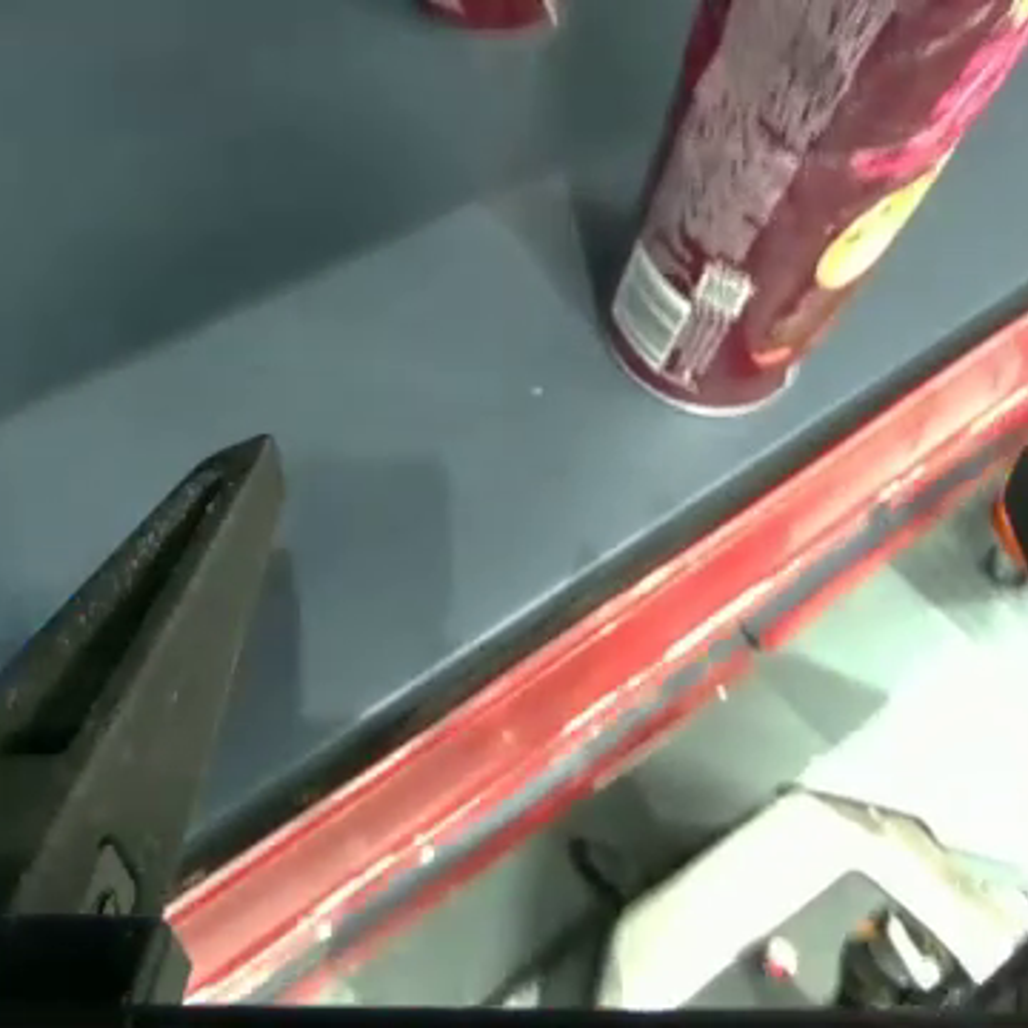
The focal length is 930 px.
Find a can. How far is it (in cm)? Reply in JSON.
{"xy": [835, 95], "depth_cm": 17.2}
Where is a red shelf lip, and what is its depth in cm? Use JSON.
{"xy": [258, 915], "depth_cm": 23.5}
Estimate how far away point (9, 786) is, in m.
0.074
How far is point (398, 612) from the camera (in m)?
0.249
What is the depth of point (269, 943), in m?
0.245
